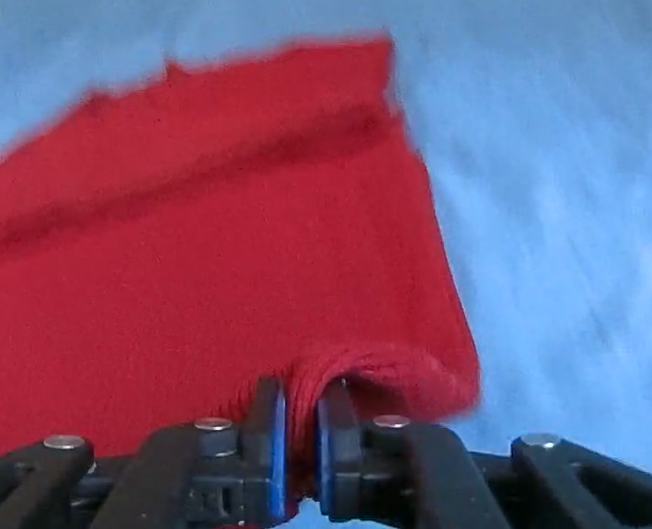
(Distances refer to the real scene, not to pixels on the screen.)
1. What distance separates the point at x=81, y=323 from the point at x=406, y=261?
Around 172 mm, point to point.
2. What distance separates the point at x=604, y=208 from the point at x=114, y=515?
Around 284 mm, point to point.
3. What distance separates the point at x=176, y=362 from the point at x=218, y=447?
Around 212 mm, point to point.
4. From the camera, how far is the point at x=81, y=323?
The camera is 344 mm from the point at x=81, y=323.
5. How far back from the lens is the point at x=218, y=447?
I'd estimate 96 mm.
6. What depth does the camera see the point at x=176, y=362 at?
Depth: 301 mm.
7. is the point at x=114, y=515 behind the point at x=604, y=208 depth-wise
no
